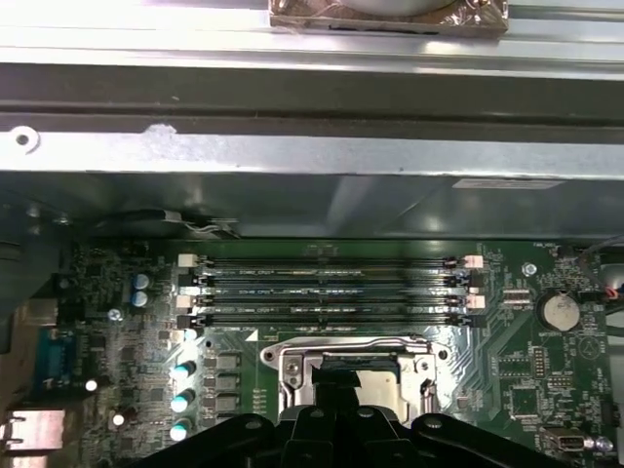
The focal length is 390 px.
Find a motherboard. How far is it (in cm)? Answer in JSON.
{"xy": [185, 335], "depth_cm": 20.3}
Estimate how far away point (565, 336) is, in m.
0.218
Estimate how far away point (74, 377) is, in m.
0.203
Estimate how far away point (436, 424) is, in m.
0.109
